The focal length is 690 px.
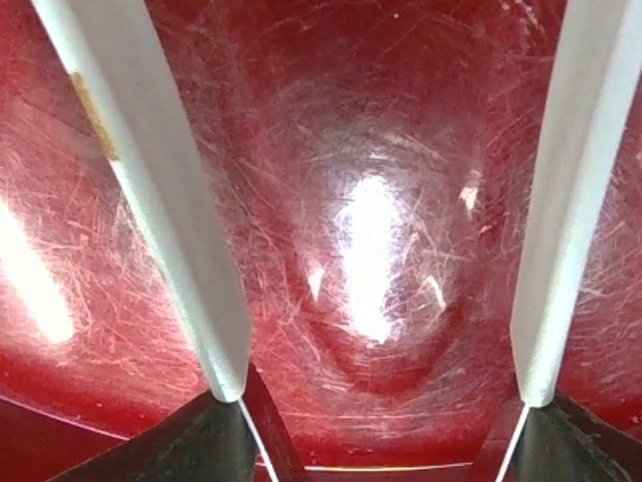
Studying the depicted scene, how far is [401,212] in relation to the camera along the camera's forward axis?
0.143 meters

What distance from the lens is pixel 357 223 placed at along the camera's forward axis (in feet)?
0.481

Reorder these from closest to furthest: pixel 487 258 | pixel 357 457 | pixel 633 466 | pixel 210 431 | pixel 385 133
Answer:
pixel 633 466
pixel 210 431
pixel 385 133
pixel 487 258
pixel 357 457

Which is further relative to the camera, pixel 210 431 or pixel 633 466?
pixel 210 431

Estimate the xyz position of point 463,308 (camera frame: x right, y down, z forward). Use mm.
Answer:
(35, 16, 165)

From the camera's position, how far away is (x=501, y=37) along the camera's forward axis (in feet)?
0.374

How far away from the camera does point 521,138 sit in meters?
0.128

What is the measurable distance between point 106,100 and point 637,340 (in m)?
0.141

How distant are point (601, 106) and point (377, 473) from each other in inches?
6.57

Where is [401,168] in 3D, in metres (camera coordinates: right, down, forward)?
(0.016, -0.014, 0.135)

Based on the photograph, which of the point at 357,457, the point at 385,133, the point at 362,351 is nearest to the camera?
the point at 385,133

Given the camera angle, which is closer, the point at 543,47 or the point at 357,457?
the point at 543,47

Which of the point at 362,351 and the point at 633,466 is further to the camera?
the point at 362,351

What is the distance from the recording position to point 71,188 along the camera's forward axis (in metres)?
0.143

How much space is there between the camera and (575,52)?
101 mm

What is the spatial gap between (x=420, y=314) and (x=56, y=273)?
8.5 centimetres

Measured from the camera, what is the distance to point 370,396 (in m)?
0.197

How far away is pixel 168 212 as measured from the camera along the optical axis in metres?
0.108

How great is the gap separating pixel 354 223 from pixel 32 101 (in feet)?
0.209

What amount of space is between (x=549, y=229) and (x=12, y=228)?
0.360ft

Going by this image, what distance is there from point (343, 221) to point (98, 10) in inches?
2.61

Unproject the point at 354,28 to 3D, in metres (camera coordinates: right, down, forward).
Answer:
(0.006, -0.034, 0.115)

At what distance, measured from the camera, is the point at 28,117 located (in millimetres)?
131
